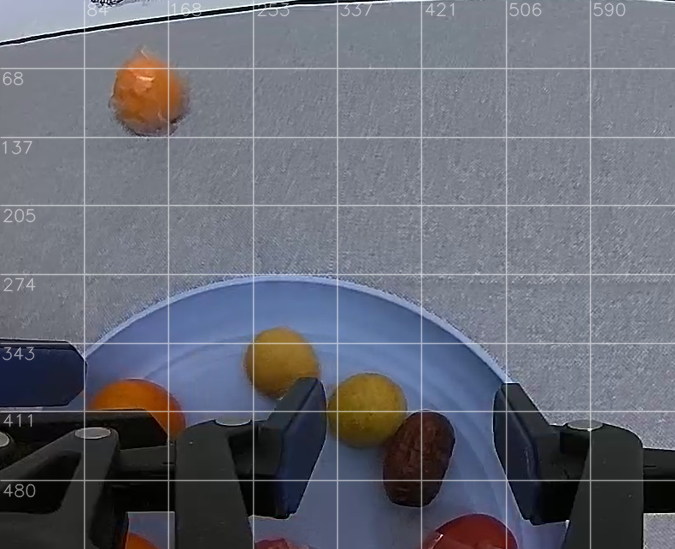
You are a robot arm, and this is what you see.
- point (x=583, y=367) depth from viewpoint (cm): 21.8
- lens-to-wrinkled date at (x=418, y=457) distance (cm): 19.1
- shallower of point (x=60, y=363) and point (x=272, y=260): point (x=60, y=363)
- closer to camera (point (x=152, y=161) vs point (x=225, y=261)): point (x=225, y=261)
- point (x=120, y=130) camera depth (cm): 33.1
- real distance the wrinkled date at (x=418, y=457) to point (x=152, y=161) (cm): 20.2
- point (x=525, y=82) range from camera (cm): 30.0
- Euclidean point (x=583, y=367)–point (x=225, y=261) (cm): 14.9
